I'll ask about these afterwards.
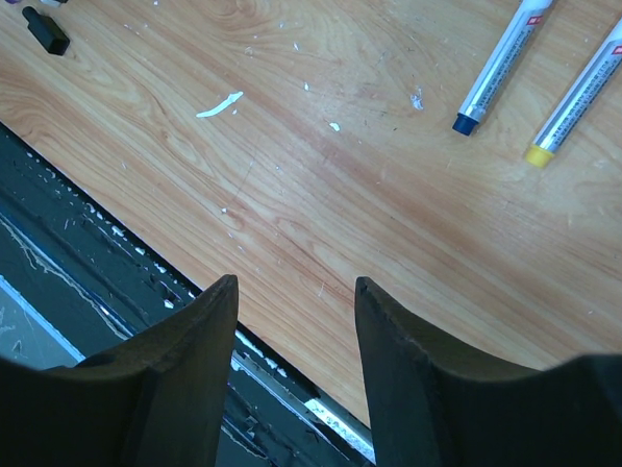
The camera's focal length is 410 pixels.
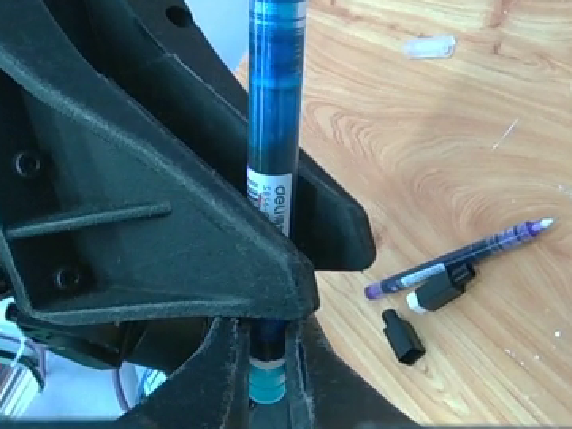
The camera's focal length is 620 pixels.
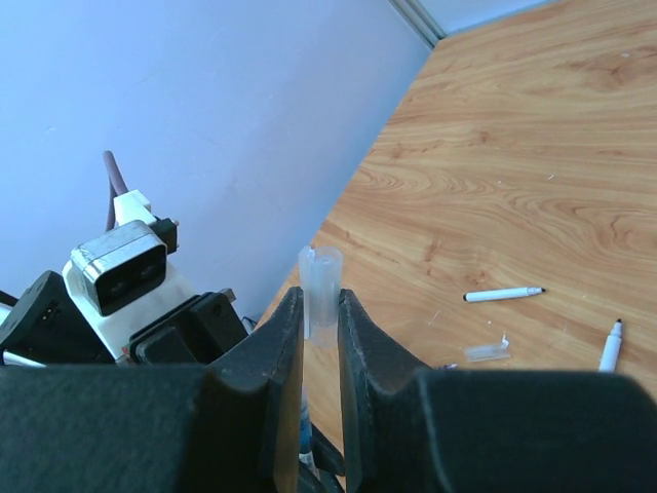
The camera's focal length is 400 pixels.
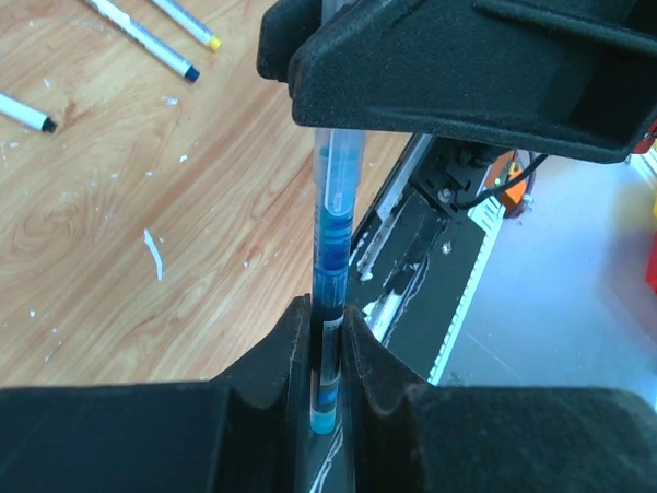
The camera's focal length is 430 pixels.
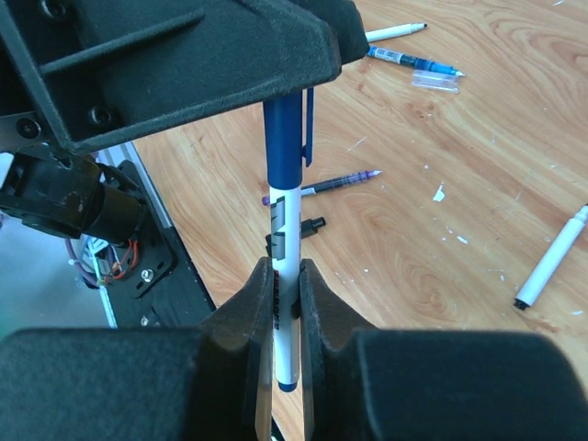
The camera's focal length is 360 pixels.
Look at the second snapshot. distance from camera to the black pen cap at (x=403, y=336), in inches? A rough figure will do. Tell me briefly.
13 inches or so.

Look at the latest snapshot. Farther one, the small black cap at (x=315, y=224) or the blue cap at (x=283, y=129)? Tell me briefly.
The small black cap is farther.

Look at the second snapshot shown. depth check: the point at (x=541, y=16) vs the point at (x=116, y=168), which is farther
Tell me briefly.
Farther: the point at (x=541, y=16)

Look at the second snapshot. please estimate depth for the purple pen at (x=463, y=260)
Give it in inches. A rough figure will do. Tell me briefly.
Its depth is about 13 inches.

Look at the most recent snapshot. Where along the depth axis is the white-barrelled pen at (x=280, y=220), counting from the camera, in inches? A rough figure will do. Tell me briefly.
Estimated at 5 inches.

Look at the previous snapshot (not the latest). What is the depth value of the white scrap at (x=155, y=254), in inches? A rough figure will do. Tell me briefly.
That's 11 inches.

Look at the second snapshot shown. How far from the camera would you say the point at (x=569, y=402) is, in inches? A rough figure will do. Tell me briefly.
About 11 inches from the camera.

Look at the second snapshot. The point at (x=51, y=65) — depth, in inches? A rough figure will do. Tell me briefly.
About 5 inches.

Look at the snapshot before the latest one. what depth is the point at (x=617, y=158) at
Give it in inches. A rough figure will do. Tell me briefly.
4 inches.

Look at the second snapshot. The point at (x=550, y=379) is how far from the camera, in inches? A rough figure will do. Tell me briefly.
The camera is 11 inches from the point at (x=550, y=379).

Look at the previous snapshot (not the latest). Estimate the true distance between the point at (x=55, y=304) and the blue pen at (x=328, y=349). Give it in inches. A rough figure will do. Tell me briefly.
About 8 inches apart.

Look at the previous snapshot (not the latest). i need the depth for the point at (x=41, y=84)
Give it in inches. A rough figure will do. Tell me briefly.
Approximately 10 inches.

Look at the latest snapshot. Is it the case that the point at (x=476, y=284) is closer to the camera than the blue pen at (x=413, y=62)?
yes

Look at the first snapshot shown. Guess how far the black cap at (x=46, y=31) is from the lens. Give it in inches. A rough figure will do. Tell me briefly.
10 inches or so.

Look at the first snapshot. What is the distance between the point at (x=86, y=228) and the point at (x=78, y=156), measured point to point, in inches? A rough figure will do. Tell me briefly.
My estimate is 2 inches.

